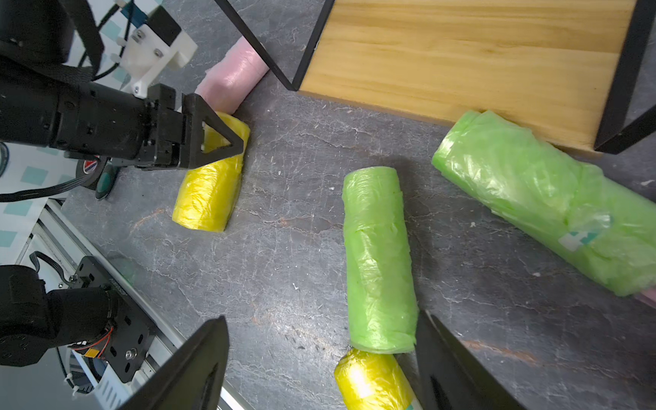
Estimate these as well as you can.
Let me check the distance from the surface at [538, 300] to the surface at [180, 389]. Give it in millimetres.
239 millimetres
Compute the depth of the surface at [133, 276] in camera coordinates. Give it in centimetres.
35.5 centimetres
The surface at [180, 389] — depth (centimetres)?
6.5 centimetres
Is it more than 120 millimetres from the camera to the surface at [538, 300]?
Yes
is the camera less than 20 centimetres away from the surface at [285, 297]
No
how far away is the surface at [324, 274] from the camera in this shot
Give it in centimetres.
26.1 centimetres
